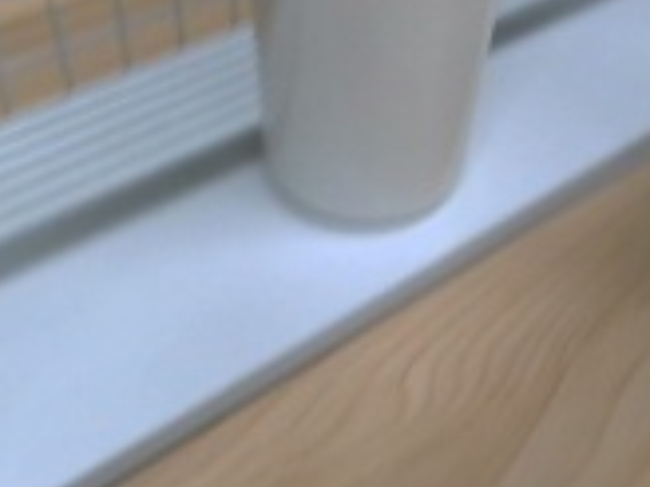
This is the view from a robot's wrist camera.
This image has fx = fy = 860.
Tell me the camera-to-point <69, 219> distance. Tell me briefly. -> Roughly 0.275 meters.
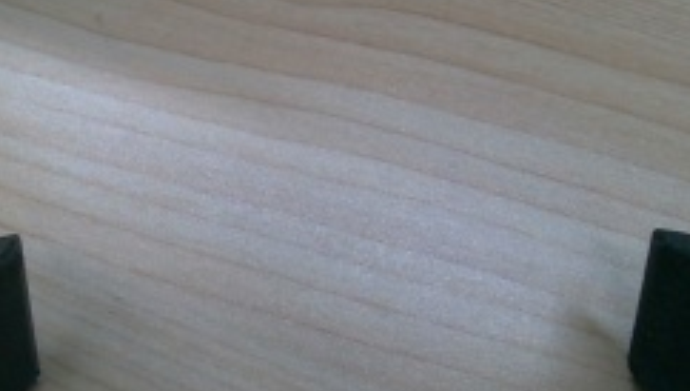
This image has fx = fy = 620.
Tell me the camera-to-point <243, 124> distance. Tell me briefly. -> Roughly 0.119 meters.
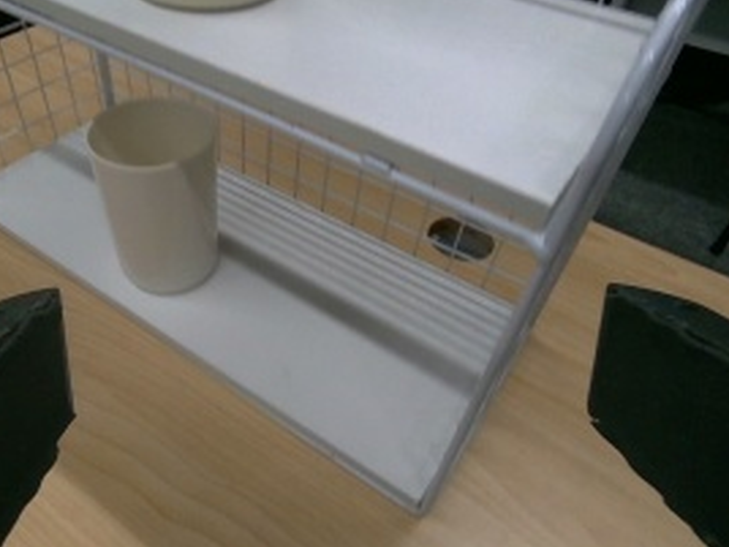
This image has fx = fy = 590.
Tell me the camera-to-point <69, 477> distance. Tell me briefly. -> Roughly 0.292 meters.
